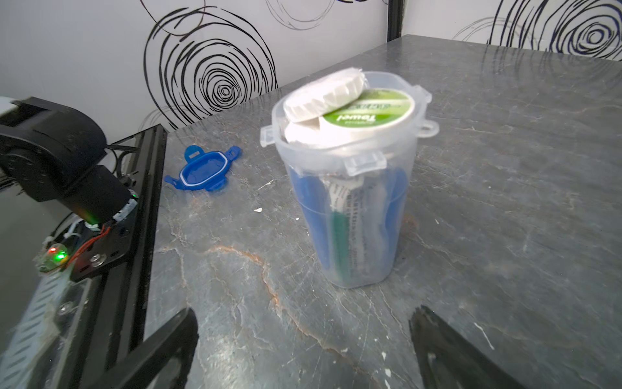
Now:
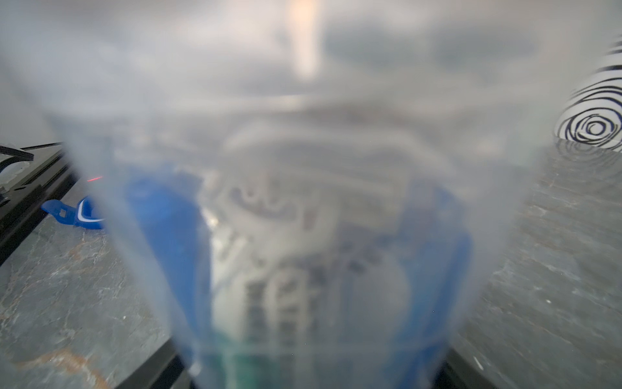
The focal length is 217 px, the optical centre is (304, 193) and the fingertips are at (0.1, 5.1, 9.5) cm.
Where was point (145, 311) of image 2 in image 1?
[251, 224]
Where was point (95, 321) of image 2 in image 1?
[226, 232]
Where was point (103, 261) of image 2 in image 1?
[214, 206]
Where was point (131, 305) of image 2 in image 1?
[242, 223]
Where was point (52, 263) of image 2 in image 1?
[185, 211]
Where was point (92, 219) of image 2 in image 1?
[192, 184]
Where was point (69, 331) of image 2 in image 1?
[216, 238]
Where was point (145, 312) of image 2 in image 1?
[251, 225]
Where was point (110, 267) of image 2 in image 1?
[220, 208]
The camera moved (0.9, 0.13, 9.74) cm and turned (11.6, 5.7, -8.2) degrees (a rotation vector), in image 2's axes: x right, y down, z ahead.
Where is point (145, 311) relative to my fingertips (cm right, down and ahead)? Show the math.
Same point in image 1: (251, 224)
Lens distortion: small
Without the rotation = (251, 224) rotated by (-11.6, -5.7, 8.2) degrees = (217, 262)
Disparity in x = 217 − 145 = 72 px
Pixels from centre = 217 − 304 = -87 px
Depth = (focal length × move right − pixels from centre × move ahead) / disparity = (217 × 0.9 − (-87) × 9.74) / 72 = (195.3 − (-847.38)) / 72 = 1042.68 / 72 = 14.5 cm
Right of the camera ≈ -10.6 cm
Down from the camera ≈ 7.4 cm
From the fingertips = (right, down, depth) − fingertips = (-10.6, 7.4, 14.5) − (0.1, 5.1, 9.5) = (-10.7, 2.3, 5.0) cm
Between the fingers? no
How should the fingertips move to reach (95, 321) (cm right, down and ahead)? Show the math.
Same point in image 1: (226, 232)
Lens distortion: small
Without the rotation = (226, 232) rotated by (-11.6, -5.7, 8.2) degrees = (187, 268)
Disparity in x = 187 − 95 = 92 px
Pixels from centre = 187 − 304 = -117 px
Depth = (focal length × move right − pixels from centre × move ahead) / disparity = (217 × 0.9 − (-117) × 9.74) / 92 = (195.3 − (-1139.58)) / 92 = 1334.88 / 92 = 14.5 cm
Right of the camera ≈ -14.0 cm
Down from the camera ≈ 7.9 cm
From the fingertips = (right, down, depth) − fingertips = (-14.0, 7.9, 14.5) − (0.1, 5.1, 9.5) = (-14.1, 2.8, 5.0) cm
Between the fingers? no
